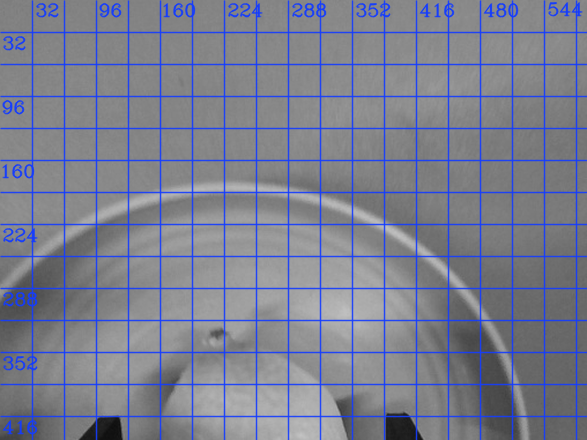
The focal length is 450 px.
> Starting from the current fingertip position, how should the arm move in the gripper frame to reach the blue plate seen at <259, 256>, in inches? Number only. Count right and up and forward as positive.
0.1, 2.4, 0.1
